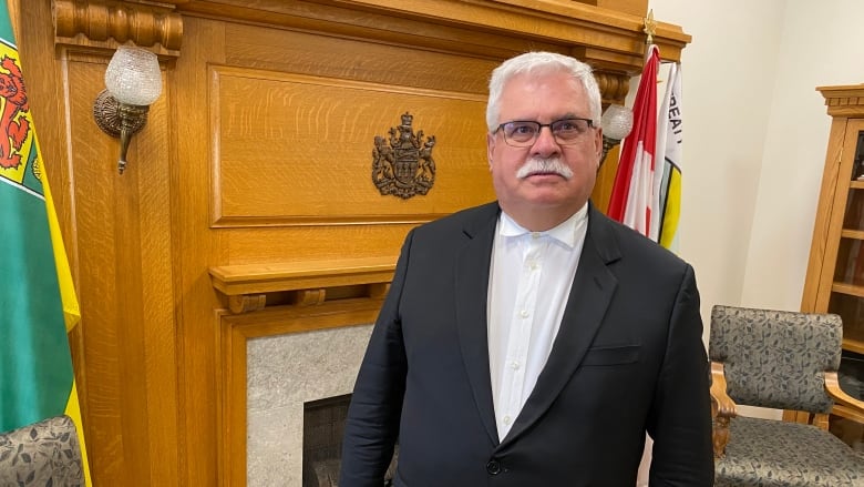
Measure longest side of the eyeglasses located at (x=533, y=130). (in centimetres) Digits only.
12.9

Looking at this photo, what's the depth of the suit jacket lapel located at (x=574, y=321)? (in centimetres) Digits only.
96.3

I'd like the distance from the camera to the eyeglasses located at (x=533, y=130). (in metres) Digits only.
0.957

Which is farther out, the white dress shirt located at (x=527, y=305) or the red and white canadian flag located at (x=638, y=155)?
red and white canadian flag

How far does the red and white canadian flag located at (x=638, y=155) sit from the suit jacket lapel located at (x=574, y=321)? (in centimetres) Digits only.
94.7

